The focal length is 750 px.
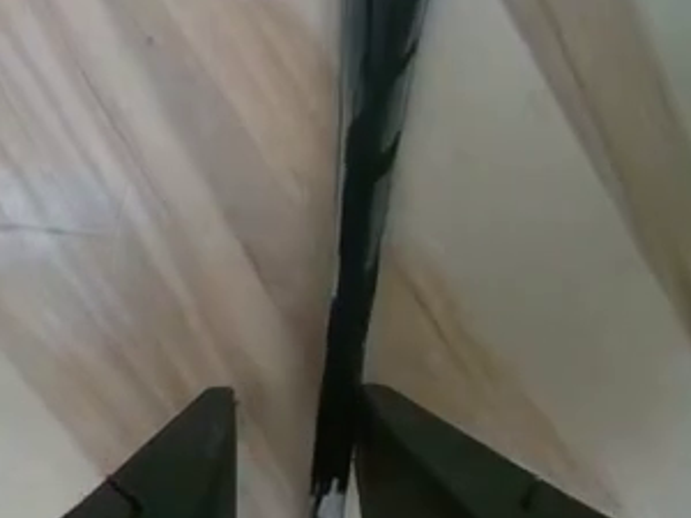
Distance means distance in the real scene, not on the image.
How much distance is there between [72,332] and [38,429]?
0.016 m

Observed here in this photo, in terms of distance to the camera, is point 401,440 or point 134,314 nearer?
point 401,440

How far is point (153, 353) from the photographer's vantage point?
10.8cm

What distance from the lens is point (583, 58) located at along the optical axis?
0.362 feet

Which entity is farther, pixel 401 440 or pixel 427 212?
pixel 427 212

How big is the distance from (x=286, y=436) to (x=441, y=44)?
2.39 inches

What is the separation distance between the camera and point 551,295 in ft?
0.374

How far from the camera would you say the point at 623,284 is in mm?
115

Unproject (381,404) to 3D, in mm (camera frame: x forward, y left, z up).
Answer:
(99, -4, -19)

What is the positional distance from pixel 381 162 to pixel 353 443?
0.041 meters

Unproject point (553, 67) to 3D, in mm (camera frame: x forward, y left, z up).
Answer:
(110, -28, 26)

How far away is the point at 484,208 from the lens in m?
0.111

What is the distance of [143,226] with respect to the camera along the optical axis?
0.349ft

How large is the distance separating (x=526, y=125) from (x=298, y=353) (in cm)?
4.6

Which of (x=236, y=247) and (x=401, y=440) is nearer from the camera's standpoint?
(x=401, y=440)

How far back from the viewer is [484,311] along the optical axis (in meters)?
0.113

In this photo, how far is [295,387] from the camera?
112 mm

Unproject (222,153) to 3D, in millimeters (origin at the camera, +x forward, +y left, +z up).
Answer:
(106, 18, 15)

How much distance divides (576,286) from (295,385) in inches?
1.71

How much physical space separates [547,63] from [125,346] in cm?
7.2

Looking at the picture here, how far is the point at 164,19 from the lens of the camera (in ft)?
0.339
